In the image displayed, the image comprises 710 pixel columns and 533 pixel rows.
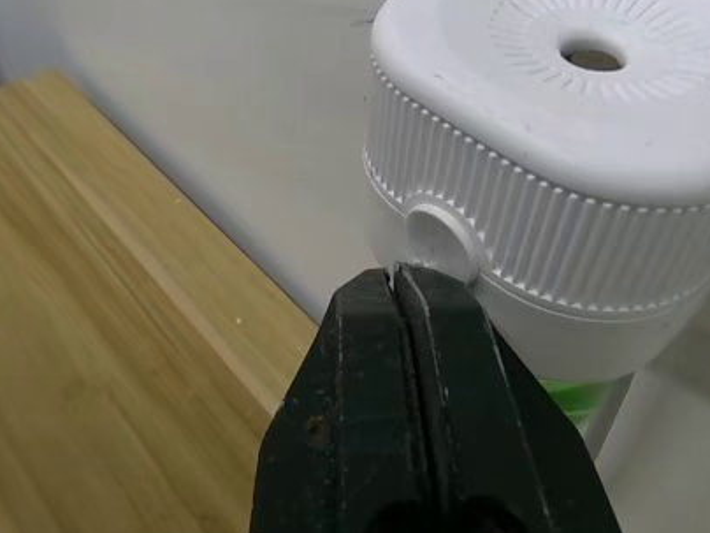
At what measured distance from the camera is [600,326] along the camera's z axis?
0.090m

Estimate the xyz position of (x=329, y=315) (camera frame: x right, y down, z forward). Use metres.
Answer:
(-0.003, 0.006, 0.081)

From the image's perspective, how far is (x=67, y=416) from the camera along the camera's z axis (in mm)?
367

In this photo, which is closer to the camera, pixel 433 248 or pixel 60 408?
pixel 433 248

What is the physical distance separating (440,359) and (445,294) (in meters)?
0.011

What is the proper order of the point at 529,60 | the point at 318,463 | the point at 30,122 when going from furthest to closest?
the point at 30,122
the point at 529,60
the point at 318,463

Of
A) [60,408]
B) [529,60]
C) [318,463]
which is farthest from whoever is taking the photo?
[60,408]

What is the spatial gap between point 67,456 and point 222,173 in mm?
188

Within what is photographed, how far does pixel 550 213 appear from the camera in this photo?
0.081 metres

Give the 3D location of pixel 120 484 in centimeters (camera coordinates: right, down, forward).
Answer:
(-11.5, 10.6, 34.1)

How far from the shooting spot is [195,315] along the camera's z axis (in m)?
0.413

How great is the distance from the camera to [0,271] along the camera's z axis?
43.7cm

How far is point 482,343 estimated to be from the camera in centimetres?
7.2

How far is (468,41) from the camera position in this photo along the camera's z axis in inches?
3.57

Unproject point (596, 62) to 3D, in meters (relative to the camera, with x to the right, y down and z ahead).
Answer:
(0.034, -0.029, 0.096)

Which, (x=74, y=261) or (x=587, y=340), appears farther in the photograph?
(x=74, y=261)

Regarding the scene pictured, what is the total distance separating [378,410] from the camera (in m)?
0.066

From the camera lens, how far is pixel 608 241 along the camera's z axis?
3.18 inches

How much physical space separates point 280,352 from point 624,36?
1.052 feet

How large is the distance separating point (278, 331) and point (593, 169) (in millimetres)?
338

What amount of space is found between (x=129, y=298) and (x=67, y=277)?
48mm

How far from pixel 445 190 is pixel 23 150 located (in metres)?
0.525

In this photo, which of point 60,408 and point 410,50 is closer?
point 410,50
